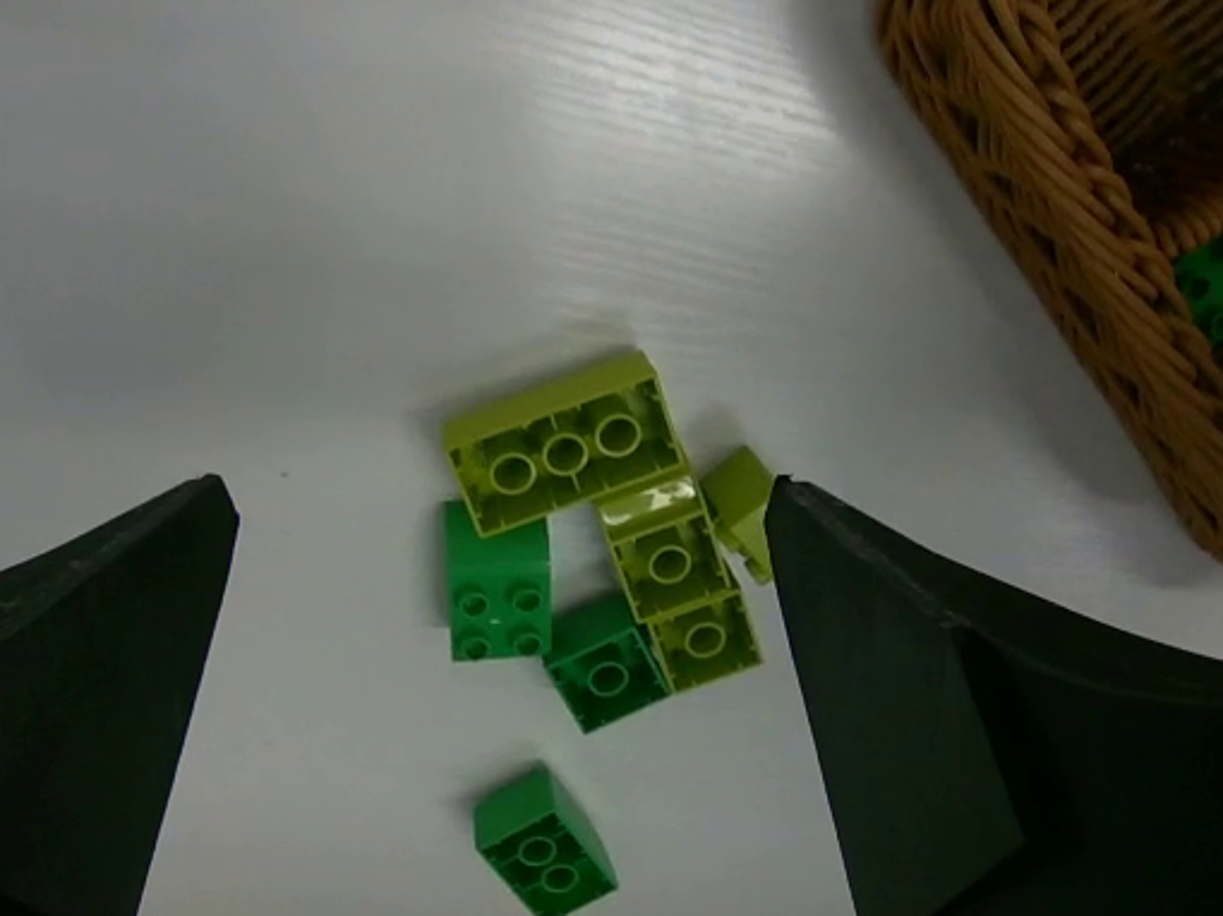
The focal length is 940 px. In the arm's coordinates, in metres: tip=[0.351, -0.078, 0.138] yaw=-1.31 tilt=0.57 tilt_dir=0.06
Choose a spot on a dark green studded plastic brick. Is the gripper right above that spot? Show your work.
Dark green studded plastic brick: at (603, 667)
Where the gripper would land: (455, 312)
Error right in the image ≈ 0.042 m
Error up in the image ≈ -0.115 m
Image right, in the arm's axes = (cos(yaw), sin(yaw)) = (cos(-1.31), sin(-1.31)) = (0.258, -0.966)
Image up, in the arm's axes = (-sin(yaw), cos(yaw)) = (0.966, 0.258)
Move = error right × image right + error up × image up = 0.042 × (0.258, -0.966) + (-0.115) × (0.966, 0.258) = (-0.100, -0.070) m
New position = tip + move = (0.351, -0.078) + (-0.100, -0.070) = (0.251, -0.148) m
Distance to move = √((-0.100)² + (-0.070)²) = 0.122 m
Lined up (within 0.02 m)? 0.122 ≥ 0.02, so no
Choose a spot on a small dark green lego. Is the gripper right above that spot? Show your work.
Small dark green lego: at (538, 838)
Where the gripper would land: (455, 312)
Error right in the image ≈ 0.022 m
Error up in the image ≈ -0.185 m
Image right, in the arm's axes = (cos(yaw), sin(yaw)) = (cos(-1.31), sin(-1.31)) = (0.258, -0.966)
Image up, in the arm's axes = (-sin(yaw), cos(yaw)) = (0.966, 0.258)
Move = error right × image right + error up × image up = 0.022 × (0.258, -0.966) + (-0.185) × (0.966, 0.258) = (-0.173, -0.069) m
New position = tip + move = (0.351, -0.078) + (-0.173, -0.069) = (0.178, -0.147) m
Distance to move = √((-0.173)² + (-0.069)²) = 0.186 m
Lined up (within 0.02 m)? 0.186 ≥ 0.02, so no
